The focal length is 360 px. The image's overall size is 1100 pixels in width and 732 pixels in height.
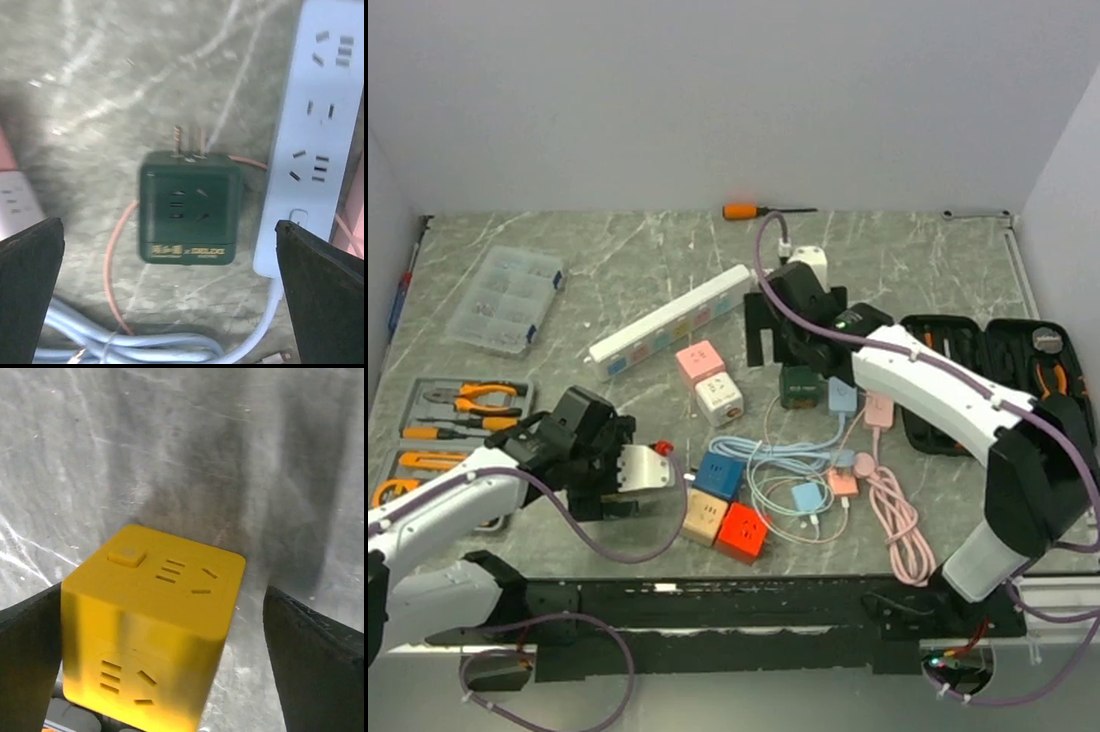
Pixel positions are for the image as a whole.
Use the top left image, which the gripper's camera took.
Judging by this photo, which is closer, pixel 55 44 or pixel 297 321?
pixel 297 321

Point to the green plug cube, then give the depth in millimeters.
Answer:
[189,206], 195 millimeters

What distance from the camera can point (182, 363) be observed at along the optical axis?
0.241 m

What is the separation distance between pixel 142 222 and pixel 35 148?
10.5 cm

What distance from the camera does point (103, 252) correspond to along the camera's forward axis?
0.855 ft

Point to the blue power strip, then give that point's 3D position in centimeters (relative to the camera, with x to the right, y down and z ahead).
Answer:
(316,125), at (8.1, -3.4, 21.6)

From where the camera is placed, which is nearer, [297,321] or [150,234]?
[297,321]

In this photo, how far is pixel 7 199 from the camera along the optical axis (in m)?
0.212

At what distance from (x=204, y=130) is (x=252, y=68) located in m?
0.052

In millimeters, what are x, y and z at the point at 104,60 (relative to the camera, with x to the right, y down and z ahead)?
(-52, -81, 239)

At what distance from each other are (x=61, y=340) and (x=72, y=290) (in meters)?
0.041

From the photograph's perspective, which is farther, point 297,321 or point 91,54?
point 91,54

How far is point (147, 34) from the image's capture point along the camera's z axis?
0.775 ft

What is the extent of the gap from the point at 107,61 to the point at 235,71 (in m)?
0.086

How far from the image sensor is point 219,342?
0.273 m

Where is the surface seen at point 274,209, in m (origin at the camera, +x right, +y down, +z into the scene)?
(0.057, 0.017, 0.224)

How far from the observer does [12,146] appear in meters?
0.249

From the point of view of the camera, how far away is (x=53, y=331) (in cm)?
27.0

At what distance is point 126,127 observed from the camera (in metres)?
0.246
